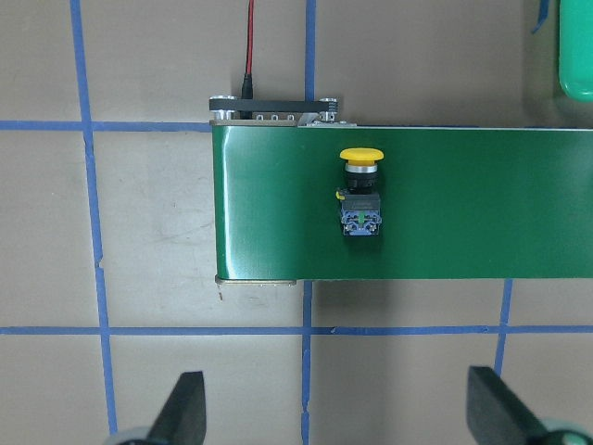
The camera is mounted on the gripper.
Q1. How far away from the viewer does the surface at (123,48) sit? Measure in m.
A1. Around 0.445 m.

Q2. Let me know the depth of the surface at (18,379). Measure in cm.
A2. Roughly 51.9 cm.

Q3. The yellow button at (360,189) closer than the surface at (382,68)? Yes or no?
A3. yes

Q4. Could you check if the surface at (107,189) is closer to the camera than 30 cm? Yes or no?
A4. no

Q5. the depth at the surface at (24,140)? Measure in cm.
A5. The camera is 46.1 cm from the surface at (24,140).

